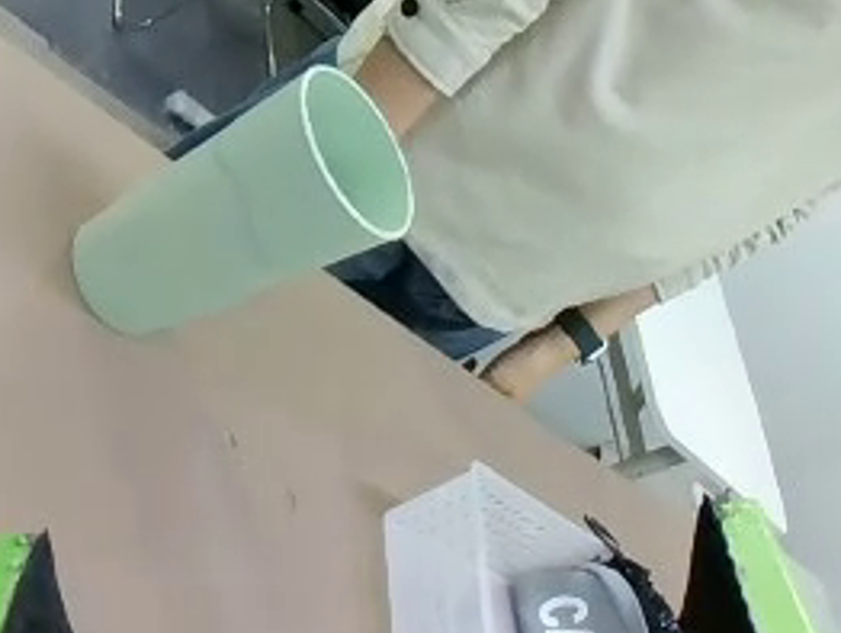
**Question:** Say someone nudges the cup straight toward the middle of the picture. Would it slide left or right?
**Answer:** right

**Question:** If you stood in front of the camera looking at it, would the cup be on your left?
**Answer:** no

